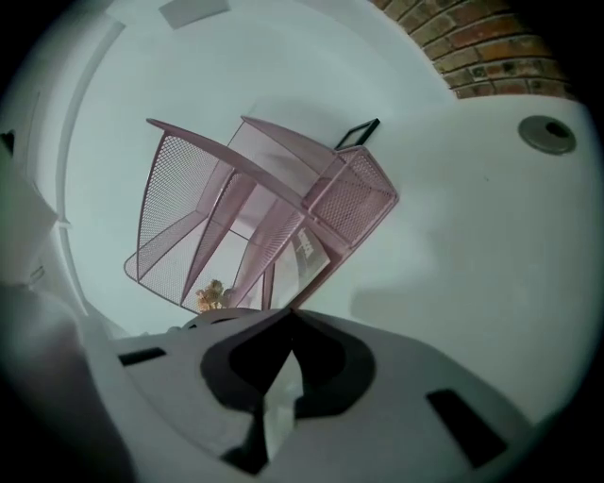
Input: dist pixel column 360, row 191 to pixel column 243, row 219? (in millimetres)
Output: 418 mm
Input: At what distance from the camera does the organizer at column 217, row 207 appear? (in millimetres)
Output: 122 mm
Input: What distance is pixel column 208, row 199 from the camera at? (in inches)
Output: 15.3 in
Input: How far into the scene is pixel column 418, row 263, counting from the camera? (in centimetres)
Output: 10.1 cm
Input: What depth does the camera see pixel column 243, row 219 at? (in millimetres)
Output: 469 mm
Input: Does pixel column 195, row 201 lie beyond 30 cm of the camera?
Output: yes
